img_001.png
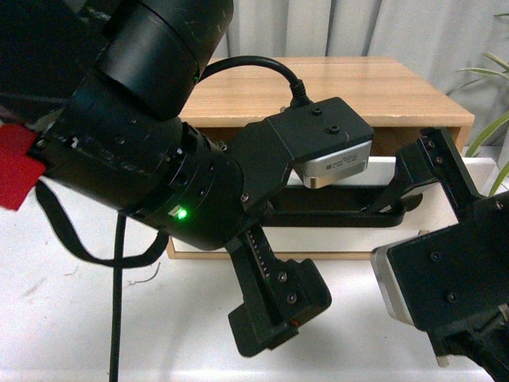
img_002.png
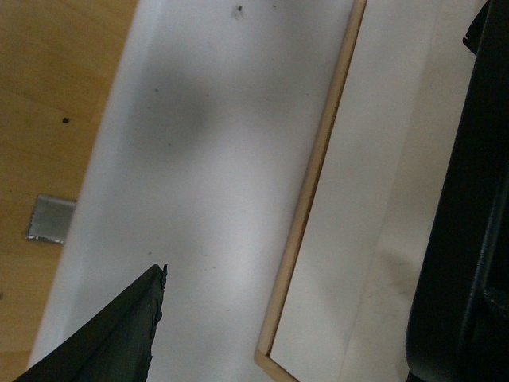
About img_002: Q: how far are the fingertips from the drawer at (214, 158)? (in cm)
13.6 centimetres.
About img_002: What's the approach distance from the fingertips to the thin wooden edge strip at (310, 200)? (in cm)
15.2 centimetres.
